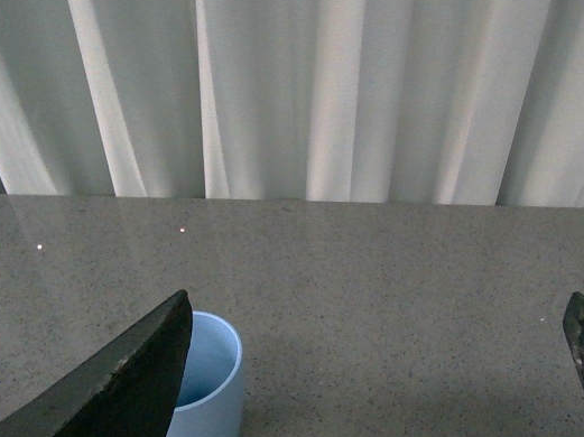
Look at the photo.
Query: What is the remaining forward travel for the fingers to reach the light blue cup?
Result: Approx. 96 mm.
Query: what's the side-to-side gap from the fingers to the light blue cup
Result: 91 mm to the left.
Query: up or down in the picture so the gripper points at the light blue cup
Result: Down.
